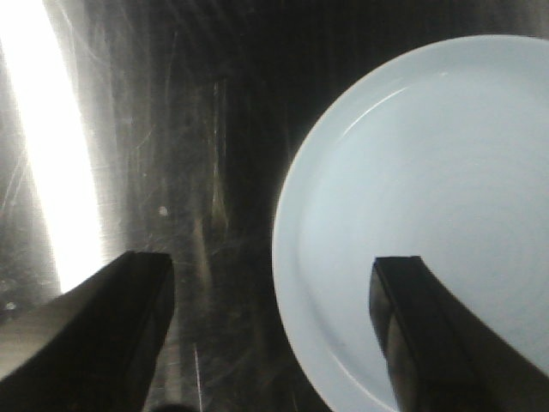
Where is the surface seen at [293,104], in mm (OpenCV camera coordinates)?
(13, -38, 195)

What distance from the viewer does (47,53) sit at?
0.640 ft

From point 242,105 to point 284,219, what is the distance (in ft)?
0.182

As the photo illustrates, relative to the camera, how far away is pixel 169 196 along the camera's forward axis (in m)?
0.193

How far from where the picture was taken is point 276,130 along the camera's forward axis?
0.637ft

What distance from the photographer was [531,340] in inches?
7.48

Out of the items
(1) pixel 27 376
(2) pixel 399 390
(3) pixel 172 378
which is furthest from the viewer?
(3) pixel 172 378

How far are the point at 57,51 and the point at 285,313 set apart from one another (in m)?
0.156

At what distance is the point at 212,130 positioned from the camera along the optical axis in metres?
0.194

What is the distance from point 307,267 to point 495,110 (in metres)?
0.110

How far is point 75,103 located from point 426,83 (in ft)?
0.520

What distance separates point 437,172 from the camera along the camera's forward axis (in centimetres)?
19.3

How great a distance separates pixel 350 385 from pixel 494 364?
131 mm

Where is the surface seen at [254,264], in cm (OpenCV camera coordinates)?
(-0.5, 3.5, 19.2)

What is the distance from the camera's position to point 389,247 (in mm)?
191

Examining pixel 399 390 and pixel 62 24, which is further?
pixel 62 24

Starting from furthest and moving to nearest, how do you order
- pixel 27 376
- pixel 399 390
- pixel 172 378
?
1. pixel 172 378
2. pixel 399 390
3. pixel 27 376

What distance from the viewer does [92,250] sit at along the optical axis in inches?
7.54

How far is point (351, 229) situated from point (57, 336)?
5.45 inches

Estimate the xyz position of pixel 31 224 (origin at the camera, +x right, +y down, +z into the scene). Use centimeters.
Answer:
(-10.4, 1.7, 19.2)

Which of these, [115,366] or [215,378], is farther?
[215,378]

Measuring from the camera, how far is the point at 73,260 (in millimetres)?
191
